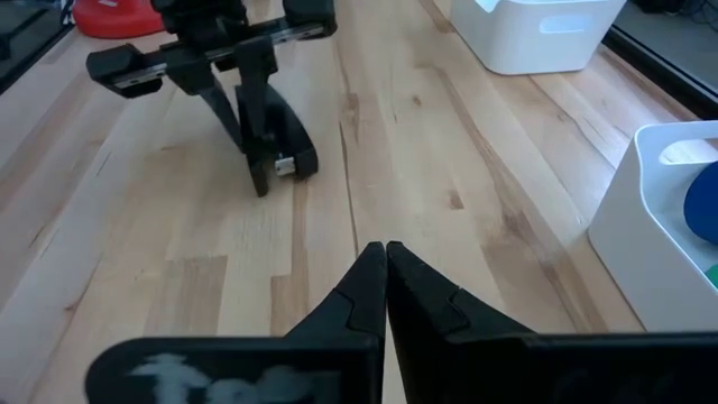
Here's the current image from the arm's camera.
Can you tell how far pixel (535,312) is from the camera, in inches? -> 8.8 in
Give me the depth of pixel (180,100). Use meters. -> 0.387 m
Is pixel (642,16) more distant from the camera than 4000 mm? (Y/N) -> N
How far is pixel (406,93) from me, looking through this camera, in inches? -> 15.5 in
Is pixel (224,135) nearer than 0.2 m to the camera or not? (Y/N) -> N
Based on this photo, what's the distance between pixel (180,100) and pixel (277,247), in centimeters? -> 23.3 cm
